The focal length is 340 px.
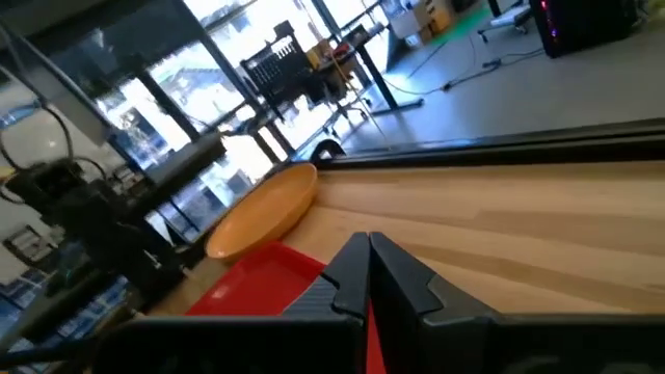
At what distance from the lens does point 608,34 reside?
6.875ft

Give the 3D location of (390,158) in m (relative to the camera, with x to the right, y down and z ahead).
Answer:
(0.080, -0.047, 0.526)

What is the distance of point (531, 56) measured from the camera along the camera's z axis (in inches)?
102.46

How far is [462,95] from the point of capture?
275.8 cm

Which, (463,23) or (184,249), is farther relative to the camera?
(463,23)

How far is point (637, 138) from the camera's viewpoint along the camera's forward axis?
0.938 ft

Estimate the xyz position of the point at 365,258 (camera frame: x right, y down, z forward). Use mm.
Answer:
(7, 17, 84)

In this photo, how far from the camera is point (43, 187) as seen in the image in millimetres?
461

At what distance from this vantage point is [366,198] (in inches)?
19.60

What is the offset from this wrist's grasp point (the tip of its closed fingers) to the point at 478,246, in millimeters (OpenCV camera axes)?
(118, 35, 200)

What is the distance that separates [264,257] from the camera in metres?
0.505

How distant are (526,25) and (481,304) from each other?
12.357ft

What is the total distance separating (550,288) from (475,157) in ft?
0.653

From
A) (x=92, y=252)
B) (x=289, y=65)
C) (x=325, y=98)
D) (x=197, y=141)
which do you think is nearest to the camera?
(x=92, y=252)

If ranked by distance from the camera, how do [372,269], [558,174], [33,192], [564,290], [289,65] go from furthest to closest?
1. [289,65]
2. [33,192]
3. [558,174]
4. [564,290]
5. [372,269]

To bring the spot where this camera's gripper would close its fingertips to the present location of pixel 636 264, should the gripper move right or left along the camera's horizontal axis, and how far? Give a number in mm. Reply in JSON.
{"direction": "right", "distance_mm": 186}

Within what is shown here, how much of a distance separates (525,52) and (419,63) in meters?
1.517

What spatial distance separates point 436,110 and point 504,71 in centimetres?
59.4

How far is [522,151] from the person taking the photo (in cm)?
35.3

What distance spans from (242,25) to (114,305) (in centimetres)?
355.1

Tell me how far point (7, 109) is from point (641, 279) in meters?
3.459

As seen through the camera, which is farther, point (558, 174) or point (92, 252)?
point (92, 252)

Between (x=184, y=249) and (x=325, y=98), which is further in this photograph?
(x=325, y=98)

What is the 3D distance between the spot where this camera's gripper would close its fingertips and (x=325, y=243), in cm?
35.9

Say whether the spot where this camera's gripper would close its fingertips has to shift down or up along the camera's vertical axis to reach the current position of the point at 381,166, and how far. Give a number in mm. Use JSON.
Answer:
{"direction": "up", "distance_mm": 54}

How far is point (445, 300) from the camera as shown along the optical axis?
64mm

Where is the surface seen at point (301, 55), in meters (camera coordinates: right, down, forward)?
(-0.273, -0.994, 2.527)
